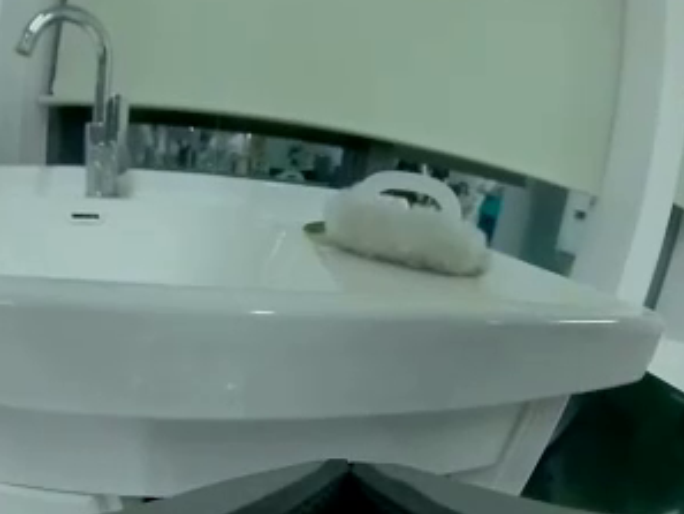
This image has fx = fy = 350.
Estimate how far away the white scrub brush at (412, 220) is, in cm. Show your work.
Physical size ≈ 16.7 cm
Opposite edges: (331, 199), (485, 239)
Apparent size = √((485 - 331)² + (239 - 199)²) = 159 px
Distance from the camera = focal length × physical size / apparent size = 350 × 16.7 / 159 = 36.8 cm
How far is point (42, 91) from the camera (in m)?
0.537
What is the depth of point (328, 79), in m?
0.693
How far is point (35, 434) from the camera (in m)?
0.141
